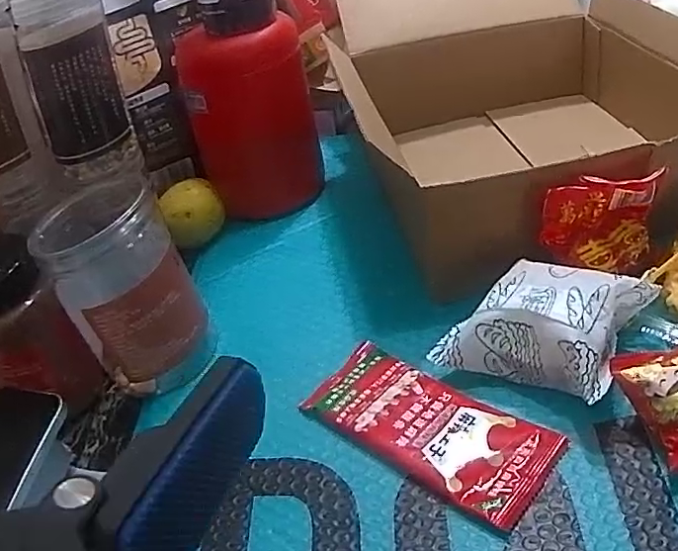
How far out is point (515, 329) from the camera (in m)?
0.290

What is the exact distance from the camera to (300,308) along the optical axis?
39.7 centimetres

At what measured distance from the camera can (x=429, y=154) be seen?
1.666 ft

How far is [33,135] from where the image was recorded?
33.3 cm

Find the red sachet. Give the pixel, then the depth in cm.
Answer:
[437,437], 28.4 cm

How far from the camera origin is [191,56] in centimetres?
41.9

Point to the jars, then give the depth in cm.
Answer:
[56,71], 31.1 cm

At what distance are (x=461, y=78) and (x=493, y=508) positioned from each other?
396mm

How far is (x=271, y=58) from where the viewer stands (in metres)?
0.417

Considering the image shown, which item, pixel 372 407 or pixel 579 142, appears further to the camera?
pixel 579 142

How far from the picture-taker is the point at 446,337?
0.321 meters

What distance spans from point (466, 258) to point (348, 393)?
0.106 meters

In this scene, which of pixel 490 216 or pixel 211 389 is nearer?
pixel 211 389

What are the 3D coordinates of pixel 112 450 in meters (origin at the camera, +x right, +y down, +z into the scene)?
(-0.139, 0.105, 0.335)

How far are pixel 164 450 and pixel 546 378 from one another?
0.236 metres

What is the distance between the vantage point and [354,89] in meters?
0.400

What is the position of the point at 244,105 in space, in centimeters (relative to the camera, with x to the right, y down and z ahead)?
(-7.3, -12.0, 42.9)

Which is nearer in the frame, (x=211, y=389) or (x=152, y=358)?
(x=211, y=389)

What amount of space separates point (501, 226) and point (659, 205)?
10.9 centimetres
